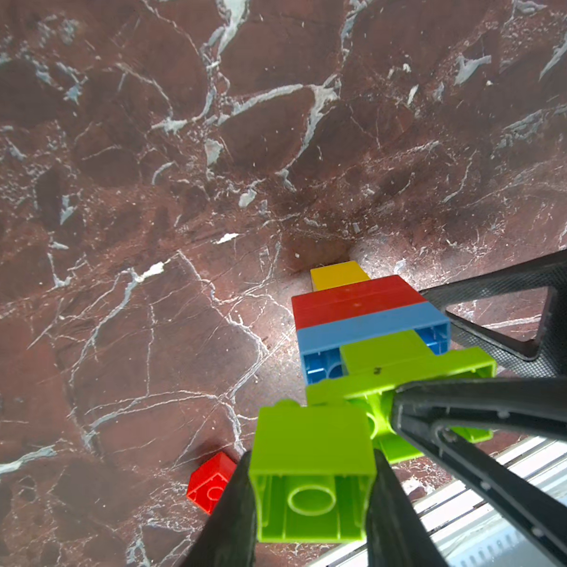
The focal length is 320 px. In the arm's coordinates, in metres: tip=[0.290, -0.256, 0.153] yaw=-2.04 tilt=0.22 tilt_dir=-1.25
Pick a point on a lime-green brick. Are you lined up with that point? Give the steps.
Lime-green brick: at (311, 442)
Spot straight below the gripper: (313, 462)
Offset right in the picture ≈ -0.001 m
Offset up in the picture ≈ 0.014 m
Picture right, in the arm's axes = (cos(yaw), sin(yaw)) = (cos(-2.04), sin(-2.04)) = (-0.452, -0.892)
Picture up, in the arm's axes = (-sin(yaw), cos(yaw)) = (0.892, -0.452)
Move = offset right · picture right + offset up · picture up = -0.001 · (-0.452, -0.892) + 0.014 · (0.892, -0.452) = (0.013, -0.005) m
Target = tip + move = (0.290, -0.256) + (0.013, -0.005) = (0.303, -0.261) m
Distance to move = √(0.013² + (-0.005)²) = 0.014 m
Lined up (within 0.02 m)? 0.014 < 0.02, so yes
